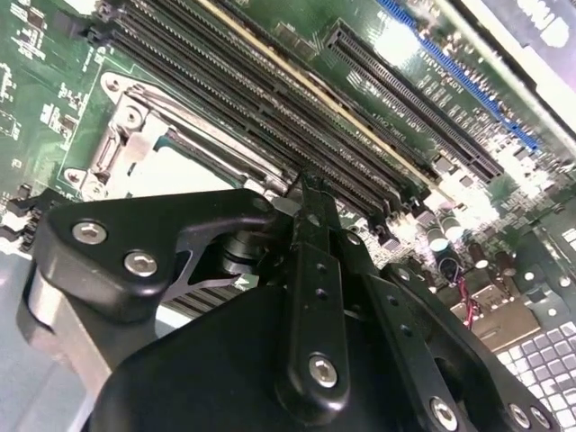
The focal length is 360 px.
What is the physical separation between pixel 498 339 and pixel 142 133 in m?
0.19

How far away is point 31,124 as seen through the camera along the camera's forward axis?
157 millimetres

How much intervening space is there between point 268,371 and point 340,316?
2.1 cm

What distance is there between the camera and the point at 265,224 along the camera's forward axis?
0.11 meters

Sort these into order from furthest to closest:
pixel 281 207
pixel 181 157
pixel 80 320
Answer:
pixel 181 157 → pixel 281 207 → pixel 80 320

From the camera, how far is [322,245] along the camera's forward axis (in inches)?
4.22

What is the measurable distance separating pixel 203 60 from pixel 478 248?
154 mm

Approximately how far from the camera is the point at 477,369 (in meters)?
0.09

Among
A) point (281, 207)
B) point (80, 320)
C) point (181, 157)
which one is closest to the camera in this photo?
point (80, 320)

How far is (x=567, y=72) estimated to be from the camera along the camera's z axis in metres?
0.06

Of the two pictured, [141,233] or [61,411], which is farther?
[61,411]

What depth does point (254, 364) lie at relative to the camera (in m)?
0.07

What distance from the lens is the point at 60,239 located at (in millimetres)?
65

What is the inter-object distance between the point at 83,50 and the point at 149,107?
0.104ft

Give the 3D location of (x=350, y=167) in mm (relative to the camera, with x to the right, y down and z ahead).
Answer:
(28, -20, 157)

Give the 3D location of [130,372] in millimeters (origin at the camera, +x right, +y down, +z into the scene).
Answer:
(-24, 24, 55)

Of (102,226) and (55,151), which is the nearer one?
(102,226)

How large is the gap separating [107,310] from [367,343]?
57 mm

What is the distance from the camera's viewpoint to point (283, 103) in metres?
0.14

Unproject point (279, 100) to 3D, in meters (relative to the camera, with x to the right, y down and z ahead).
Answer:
(-0.003, -0.045, 0.141)

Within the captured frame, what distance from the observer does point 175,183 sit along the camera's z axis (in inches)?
6.38

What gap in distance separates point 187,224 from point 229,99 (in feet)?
0.24

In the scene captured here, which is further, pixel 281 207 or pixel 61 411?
pixel 61 411
